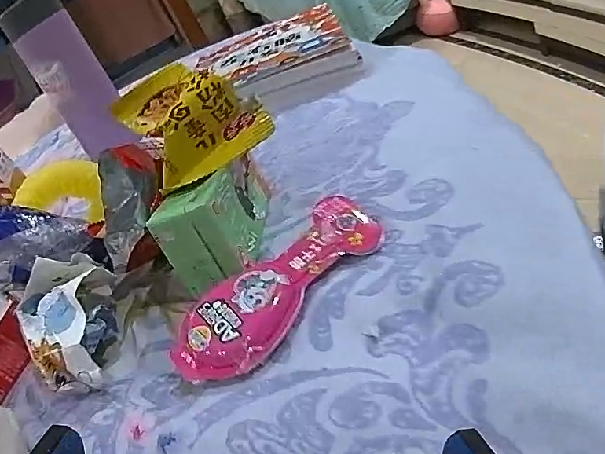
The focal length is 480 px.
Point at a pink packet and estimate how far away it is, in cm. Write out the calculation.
Location: (272, 293)
Edges: (183, 379), (356, 205)
Apparent span = √((356 - 183)² + (379 - 205)²) = 245 px
Real span ≈ 10.9 cm
Distance = focal length · real span / apparent span = 480 · 10.9 / 245 = 21.4 cm
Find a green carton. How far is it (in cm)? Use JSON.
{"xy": [206, 228], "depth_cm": 21.0}
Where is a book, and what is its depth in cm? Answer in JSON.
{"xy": [289, 48], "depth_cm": 40.2}
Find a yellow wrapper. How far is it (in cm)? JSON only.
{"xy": [193, 126], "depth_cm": 21.5}
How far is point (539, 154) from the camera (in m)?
0.196
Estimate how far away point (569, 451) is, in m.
0.114
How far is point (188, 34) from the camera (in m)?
2.482
